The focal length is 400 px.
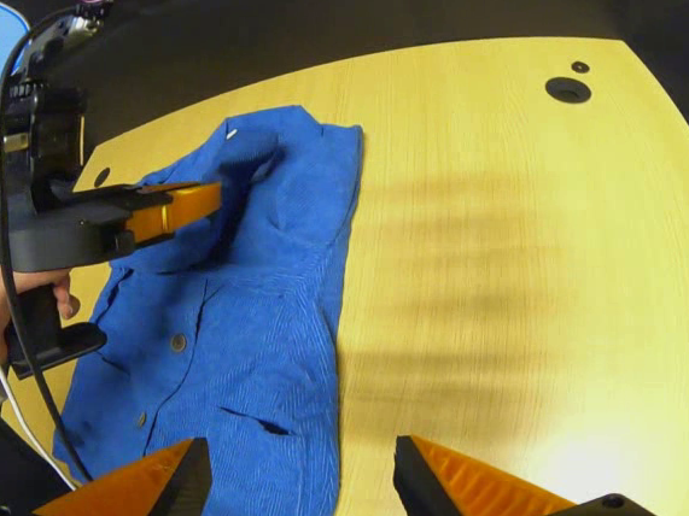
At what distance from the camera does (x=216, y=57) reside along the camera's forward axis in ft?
1.733

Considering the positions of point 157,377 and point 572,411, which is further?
point 157,377

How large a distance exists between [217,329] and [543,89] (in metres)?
0.504

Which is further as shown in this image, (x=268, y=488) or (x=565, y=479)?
(x=268, y=488)

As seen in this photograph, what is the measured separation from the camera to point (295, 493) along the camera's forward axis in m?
0.275

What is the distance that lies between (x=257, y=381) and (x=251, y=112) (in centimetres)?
46.4

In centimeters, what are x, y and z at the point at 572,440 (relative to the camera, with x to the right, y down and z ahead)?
(18.7, 15.2, 23.1)

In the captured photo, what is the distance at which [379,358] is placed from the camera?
1.062ft

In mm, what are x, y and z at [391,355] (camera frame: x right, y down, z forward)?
(42, 94, 321)

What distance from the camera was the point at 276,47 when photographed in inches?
20.24

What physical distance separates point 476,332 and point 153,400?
0.354 meters

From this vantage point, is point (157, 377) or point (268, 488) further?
point (157, 377)

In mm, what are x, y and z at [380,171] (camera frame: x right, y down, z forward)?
(42, -108, 417)

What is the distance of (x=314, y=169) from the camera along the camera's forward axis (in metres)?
0.419

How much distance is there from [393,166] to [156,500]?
40.0cm

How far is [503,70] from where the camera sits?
422 mm

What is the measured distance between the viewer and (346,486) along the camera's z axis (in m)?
0.275

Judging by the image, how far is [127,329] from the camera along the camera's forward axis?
45.3 centimetres

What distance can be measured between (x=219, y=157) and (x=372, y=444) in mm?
455

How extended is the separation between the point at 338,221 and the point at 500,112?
24.3 centimetres

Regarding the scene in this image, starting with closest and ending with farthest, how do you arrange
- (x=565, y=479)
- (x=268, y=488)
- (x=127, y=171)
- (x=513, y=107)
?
(x=565, y=479), (x=268, y=488), (x=513, y=107), (x=127, y=171)

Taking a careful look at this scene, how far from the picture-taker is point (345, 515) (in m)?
0.260

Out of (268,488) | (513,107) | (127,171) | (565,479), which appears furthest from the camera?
(127,171)
